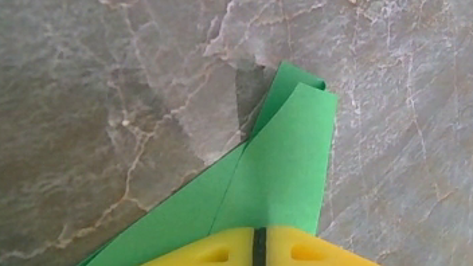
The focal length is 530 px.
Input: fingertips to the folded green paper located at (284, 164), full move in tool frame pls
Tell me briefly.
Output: About 0.005m right, 0.016m up and 0.005m forward.
